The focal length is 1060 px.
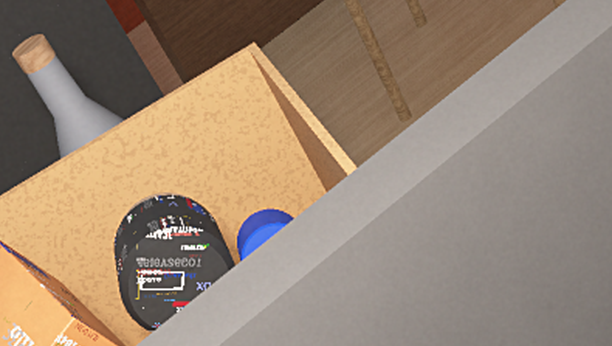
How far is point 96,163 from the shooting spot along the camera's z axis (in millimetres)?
856

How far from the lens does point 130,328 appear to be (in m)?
0.937

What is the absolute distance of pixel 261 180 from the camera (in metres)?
0.912

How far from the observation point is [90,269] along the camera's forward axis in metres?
0.897

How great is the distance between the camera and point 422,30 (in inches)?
102.86

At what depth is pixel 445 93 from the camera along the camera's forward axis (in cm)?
235.7

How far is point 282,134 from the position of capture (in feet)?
2.950

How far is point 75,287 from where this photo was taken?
0.901 meters

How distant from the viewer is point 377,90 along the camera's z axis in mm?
2487
